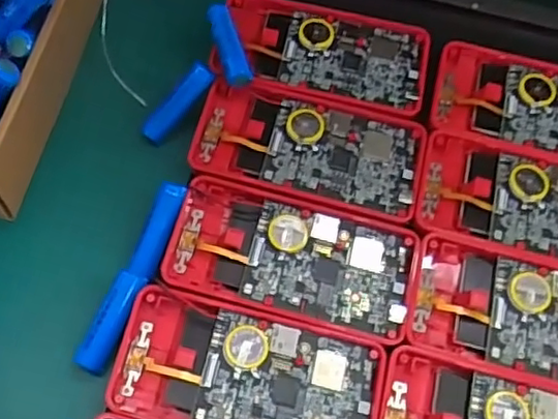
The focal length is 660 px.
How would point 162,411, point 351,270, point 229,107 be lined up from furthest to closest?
point 229,107 > point 351,270 > point 162,411

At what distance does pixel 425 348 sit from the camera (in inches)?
12.79

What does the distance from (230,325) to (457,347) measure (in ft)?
0.366

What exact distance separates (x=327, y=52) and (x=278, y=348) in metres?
0.178

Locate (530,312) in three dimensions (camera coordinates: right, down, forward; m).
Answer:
(0.124, 0.051, 0.335)

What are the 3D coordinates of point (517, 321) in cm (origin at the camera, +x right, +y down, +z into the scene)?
(11.7, 5.5, 33.4)

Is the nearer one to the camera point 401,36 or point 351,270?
point 351,270

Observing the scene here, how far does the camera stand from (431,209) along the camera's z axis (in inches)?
14.09

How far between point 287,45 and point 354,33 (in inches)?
1.65

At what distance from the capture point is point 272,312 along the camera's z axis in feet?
1.062

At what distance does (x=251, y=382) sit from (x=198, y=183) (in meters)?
0.105

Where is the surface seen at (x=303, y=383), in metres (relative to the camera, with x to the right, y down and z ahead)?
(0.011, 0.082, 0.313)

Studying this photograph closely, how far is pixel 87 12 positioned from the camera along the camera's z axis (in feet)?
1.256

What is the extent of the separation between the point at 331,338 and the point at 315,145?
0.351 ft

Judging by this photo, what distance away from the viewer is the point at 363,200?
356mm

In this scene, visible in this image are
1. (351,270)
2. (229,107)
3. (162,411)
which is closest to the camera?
(162,411)

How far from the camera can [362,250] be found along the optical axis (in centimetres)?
34.3

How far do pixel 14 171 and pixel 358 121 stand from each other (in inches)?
7.44

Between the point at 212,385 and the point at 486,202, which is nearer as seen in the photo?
the point at 212,385

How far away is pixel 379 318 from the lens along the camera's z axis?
12.94 inches

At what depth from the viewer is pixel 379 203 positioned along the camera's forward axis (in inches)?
14.01

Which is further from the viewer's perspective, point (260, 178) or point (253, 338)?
point (260, 178)

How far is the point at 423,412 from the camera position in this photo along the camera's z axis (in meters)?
0.316
